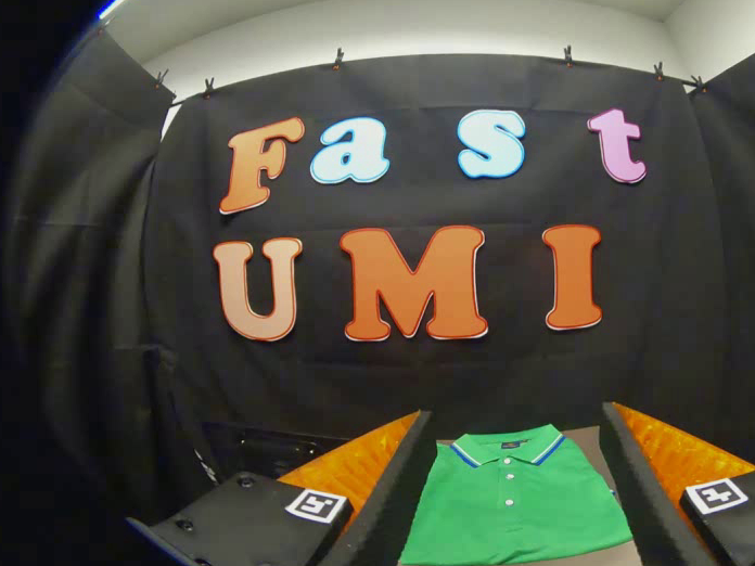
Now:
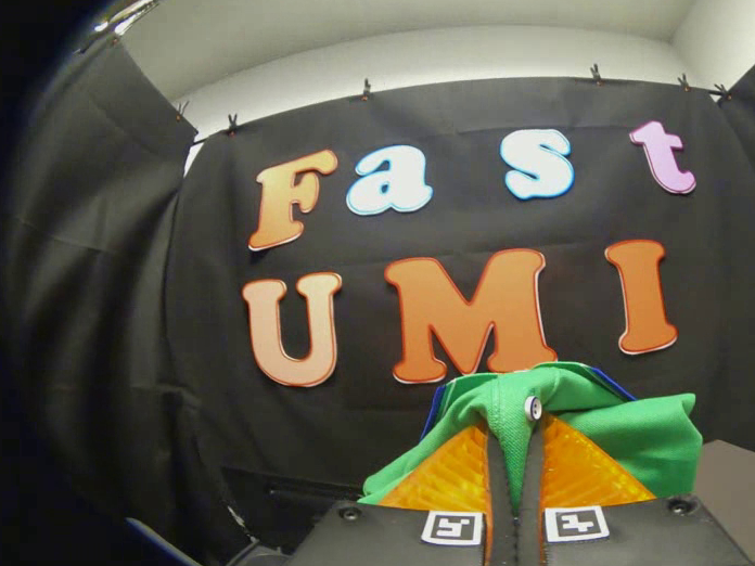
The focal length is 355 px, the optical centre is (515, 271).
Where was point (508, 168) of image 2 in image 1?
[462, 147]
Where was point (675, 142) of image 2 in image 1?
[633, 132]
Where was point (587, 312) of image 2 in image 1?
[519, 288]
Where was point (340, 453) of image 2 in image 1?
[297, 403]
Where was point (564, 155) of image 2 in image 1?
[518, 137]
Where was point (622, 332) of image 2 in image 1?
[549, 309]
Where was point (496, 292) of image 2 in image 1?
[437, 264]
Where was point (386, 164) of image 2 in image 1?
[349, 135]
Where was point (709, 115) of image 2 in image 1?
[676, 107]
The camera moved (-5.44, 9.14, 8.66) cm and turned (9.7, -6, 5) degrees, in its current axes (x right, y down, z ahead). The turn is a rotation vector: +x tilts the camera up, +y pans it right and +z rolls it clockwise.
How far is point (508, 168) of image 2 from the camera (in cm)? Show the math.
Same point in image 1: (462, 147)
Lens distortion: too large to triangulate
Depth by eye ≈ 93.9 cm
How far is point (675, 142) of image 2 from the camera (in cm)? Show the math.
Same point in image 1: (633, 132)
Lens distortion: too large to triangulate
Depth by eye ≈ 100.2 cm
